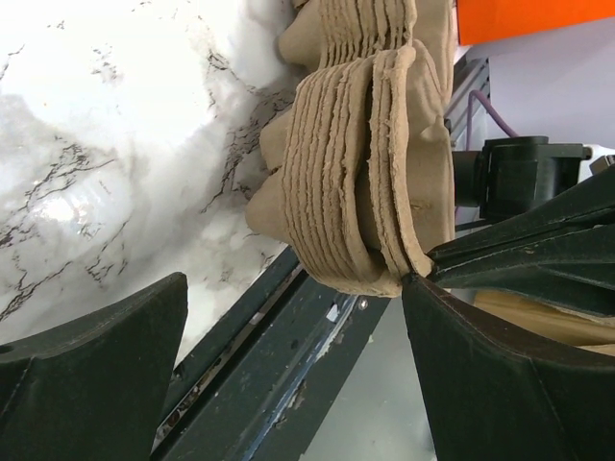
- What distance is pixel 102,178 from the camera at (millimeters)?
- 158 mm
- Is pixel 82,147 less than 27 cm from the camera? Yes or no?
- yes
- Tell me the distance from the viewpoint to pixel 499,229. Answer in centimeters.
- 13.8 cm
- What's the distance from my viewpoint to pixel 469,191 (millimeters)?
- 395 mm
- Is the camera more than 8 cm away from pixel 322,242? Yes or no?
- yes
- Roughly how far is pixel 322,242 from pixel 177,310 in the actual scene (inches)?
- 2.3 in
